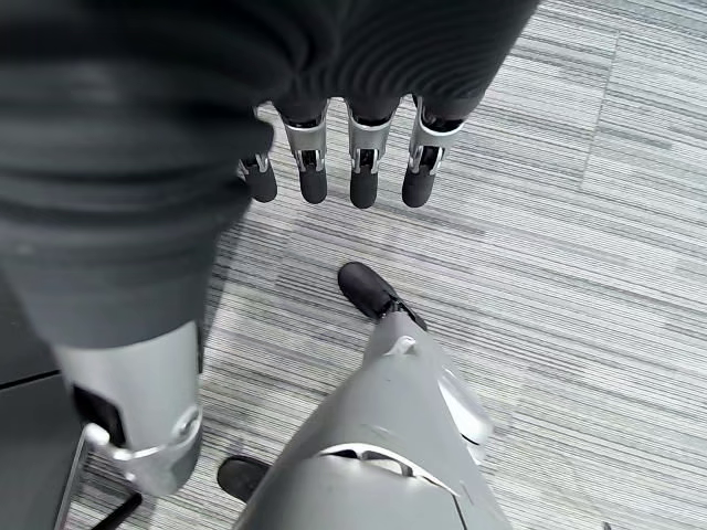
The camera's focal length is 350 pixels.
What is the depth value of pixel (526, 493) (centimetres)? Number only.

55.0

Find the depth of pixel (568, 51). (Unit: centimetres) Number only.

58.2

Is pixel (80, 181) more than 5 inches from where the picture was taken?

no

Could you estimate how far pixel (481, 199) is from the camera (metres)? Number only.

0.580

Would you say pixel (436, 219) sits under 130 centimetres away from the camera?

yes

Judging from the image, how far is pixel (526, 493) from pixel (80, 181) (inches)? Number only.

27.3

